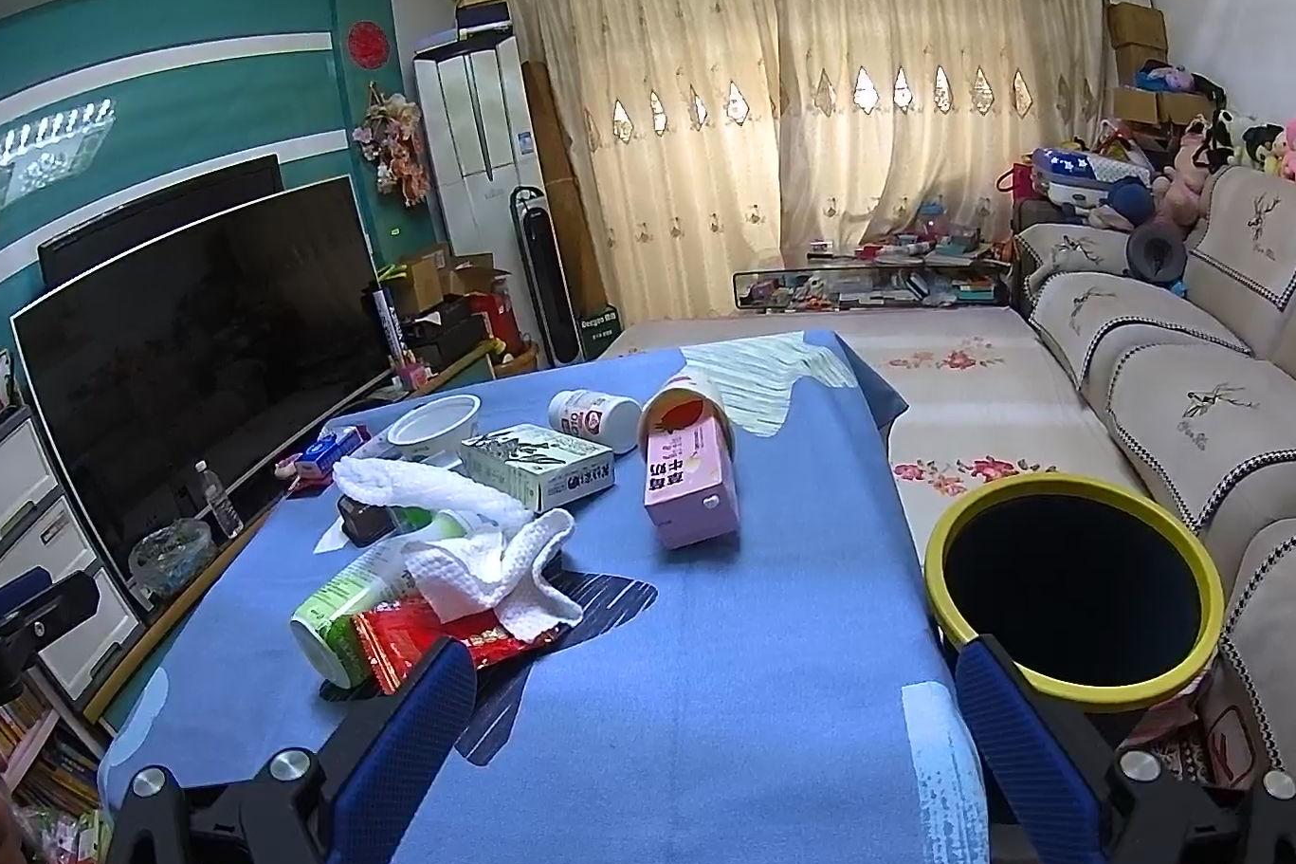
Between the red wrapper located at (395, 632) and the pink milk carton located at (690, 478), the distance is one hundred ninety-three millimetres.
The span of the pink milk carton from edge to edge is fifty-five millimetres.
The pink milk carton sits three hundred fifty-one millimetres from the camera.
